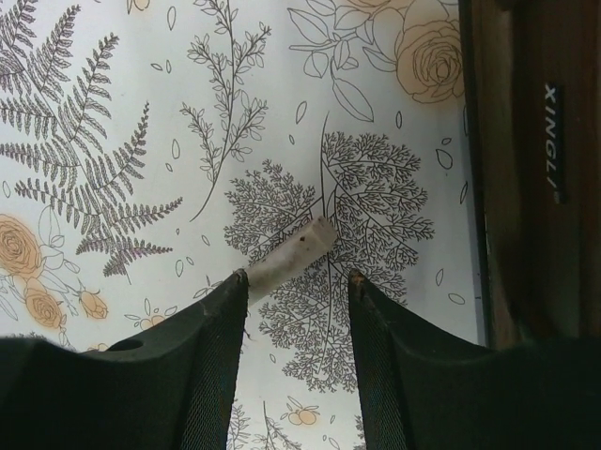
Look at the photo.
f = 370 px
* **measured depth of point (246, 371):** 7.9 in
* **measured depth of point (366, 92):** 5.3 in
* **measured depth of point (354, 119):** 5.5 in
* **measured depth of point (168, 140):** 6.4 in
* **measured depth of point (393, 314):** 3.8 in
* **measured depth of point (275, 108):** 5.7 in
